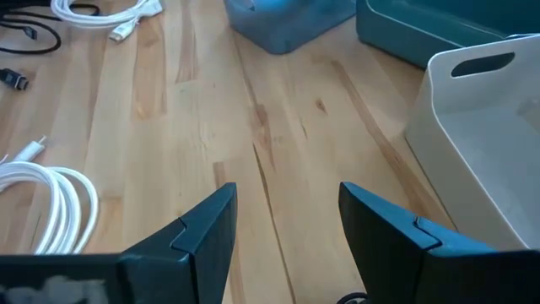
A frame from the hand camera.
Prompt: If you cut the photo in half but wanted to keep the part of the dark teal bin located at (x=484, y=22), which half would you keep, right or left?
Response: right

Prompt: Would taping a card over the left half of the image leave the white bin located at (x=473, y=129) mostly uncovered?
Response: yes

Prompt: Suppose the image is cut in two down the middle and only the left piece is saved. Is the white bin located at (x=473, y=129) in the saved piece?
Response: no

